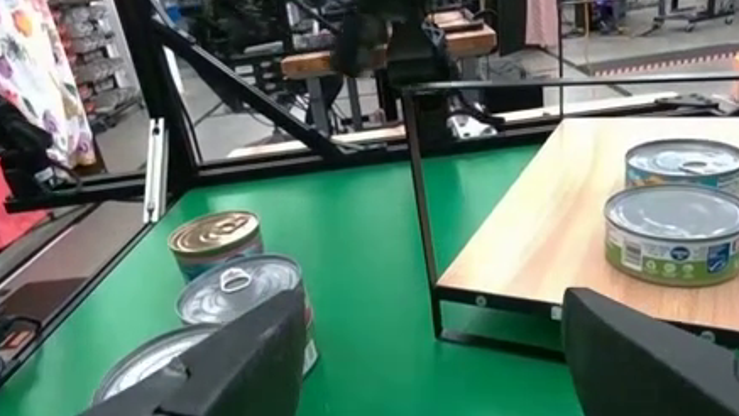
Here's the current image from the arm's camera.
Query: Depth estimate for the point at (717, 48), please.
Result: 407.6 centimetres.
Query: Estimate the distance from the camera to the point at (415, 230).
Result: 56.0 centimetres.
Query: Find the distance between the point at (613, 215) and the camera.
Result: 35.1 centimetres.
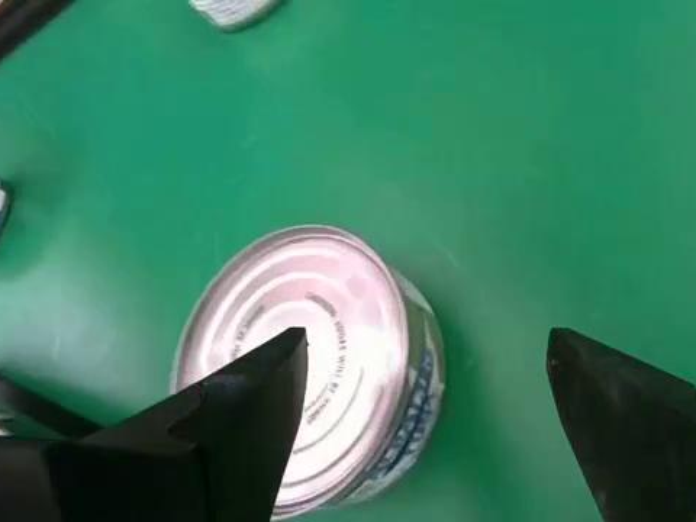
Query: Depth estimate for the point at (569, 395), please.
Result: 9.1 centimetres.
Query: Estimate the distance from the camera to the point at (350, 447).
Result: 12.0 centimetres.
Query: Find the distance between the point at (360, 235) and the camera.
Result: 18.6 centimetres.
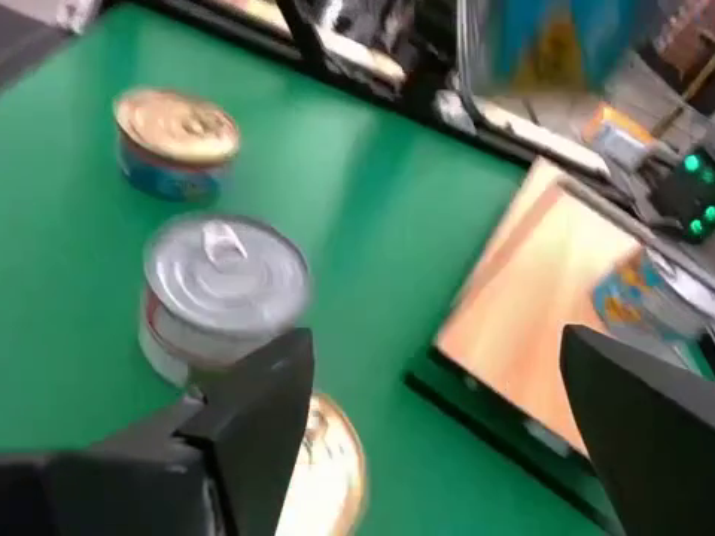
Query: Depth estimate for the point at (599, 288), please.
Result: 41.4 centimetres.
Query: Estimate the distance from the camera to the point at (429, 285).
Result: 42.3 centimetres.
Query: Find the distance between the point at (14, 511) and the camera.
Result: 3.8 centimetres.
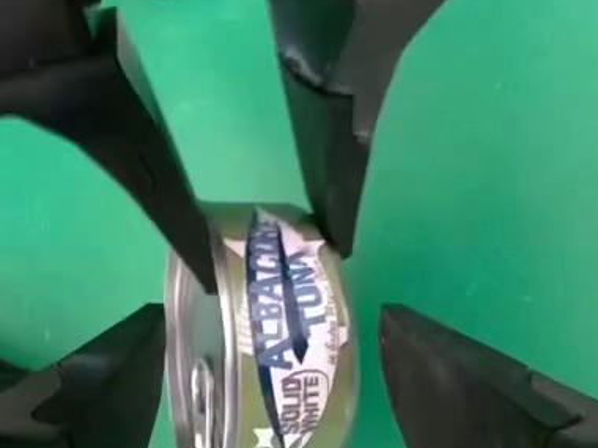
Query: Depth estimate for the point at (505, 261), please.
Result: 18.9 centimetres.
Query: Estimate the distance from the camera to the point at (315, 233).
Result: 13.4 centimetres.
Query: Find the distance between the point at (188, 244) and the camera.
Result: 12.1 centimetres.
